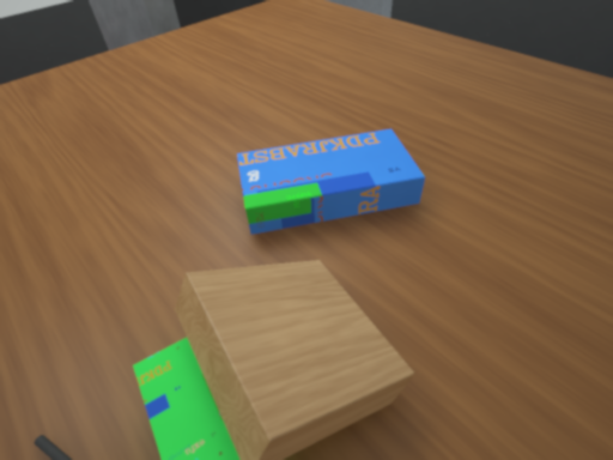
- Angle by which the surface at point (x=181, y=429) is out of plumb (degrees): 90°
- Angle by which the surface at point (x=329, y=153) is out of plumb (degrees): 90°
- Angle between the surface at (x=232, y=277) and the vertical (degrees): 61°
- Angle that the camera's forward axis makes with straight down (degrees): 44°
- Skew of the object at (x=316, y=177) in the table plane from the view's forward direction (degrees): 80°
